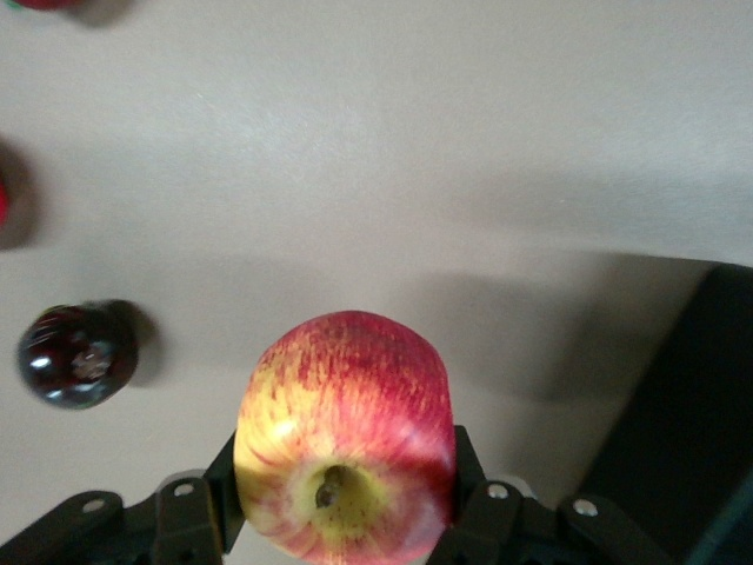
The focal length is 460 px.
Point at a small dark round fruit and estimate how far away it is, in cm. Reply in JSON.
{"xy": [72, 353], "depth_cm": 25.1}
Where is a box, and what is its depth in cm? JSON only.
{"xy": [694, 434], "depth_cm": 21.0}
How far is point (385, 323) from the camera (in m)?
0.143
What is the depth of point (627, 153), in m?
0.237
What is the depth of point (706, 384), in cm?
21.5
